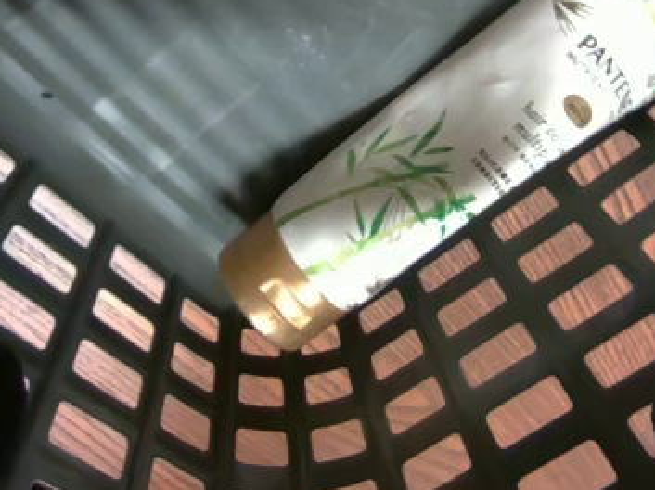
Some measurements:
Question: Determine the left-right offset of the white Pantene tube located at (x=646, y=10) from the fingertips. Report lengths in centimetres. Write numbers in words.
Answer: right ten centimetres

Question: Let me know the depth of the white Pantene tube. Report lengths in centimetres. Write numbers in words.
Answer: nineteen centimetres

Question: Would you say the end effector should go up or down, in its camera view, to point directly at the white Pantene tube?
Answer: up

